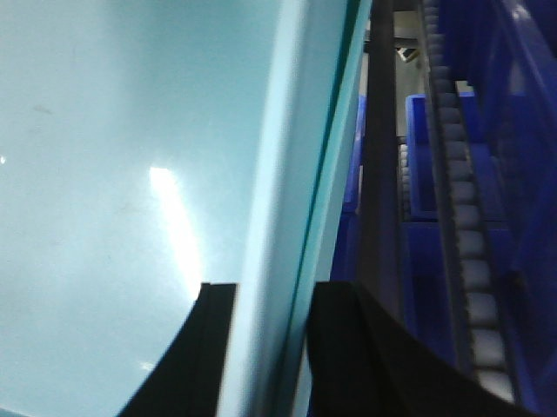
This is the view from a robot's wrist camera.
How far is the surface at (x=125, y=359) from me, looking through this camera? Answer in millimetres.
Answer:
about 194mm
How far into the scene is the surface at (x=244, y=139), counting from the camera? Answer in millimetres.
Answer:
about 199mm
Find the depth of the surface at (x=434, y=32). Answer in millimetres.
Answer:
about 673mm
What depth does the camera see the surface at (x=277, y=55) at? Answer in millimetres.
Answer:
about 92mm
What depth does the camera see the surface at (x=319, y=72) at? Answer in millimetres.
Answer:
about 109mm
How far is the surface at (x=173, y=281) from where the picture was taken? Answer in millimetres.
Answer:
about 192mm
